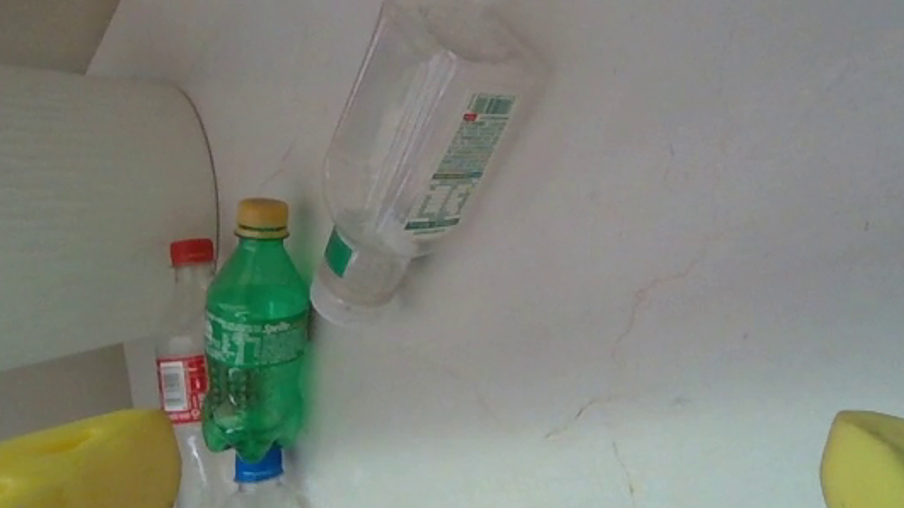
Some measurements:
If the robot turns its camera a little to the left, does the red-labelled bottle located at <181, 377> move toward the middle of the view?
yes
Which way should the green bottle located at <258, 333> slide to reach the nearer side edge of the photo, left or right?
left
